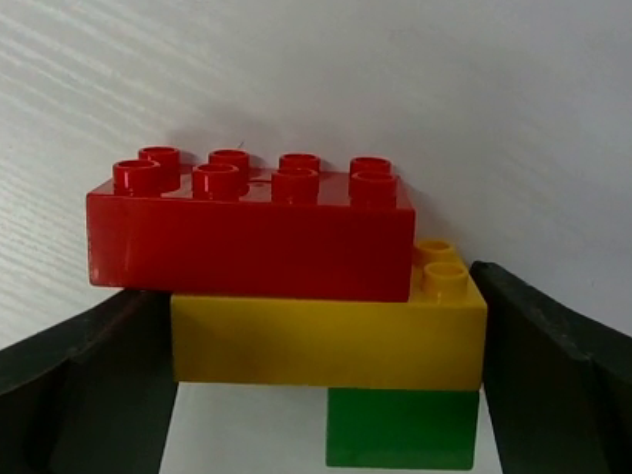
How far must the fingertips go to be at the green brick at pixel x=386, y=429? (in cm) Leave out the unit.
=> 4.0
